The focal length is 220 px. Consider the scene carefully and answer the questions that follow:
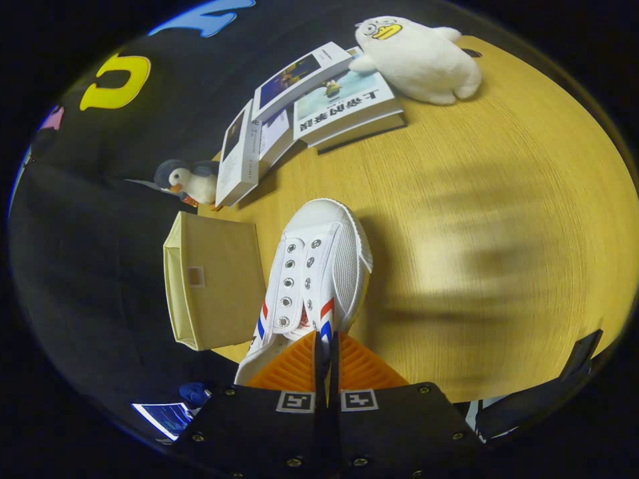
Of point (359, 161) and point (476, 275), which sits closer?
point (476, 275)

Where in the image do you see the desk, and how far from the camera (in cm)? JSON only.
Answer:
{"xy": [494, 219], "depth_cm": 19.0}

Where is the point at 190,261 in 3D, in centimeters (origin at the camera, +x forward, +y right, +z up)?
(31.6, -21.5, -3.9)

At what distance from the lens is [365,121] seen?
10.28 inches

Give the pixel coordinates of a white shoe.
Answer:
(315,276)

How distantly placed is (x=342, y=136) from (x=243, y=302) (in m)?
0.365

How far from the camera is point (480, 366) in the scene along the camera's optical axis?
163mm

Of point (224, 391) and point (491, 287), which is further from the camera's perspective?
point (491, 287)

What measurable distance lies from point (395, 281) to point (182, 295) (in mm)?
469

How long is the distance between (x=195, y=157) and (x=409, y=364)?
109.1 centimetres

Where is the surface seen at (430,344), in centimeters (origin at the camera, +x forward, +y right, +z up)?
(21.5, 13.7, -14.7)

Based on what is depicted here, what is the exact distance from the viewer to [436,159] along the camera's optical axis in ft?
0.790

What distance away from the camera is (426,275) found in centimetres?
23.6

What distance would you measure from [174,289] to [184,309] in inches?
2.38

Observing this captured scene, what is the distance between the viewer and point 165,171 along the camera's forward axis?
0.424m

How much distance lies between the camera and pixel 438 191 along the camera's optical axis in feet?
0.781

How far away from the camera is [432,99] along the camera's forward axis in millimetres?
220

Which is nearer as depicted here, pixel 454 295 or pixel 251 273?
pixel 454 295

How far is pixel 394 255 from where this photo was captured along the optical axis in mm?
268
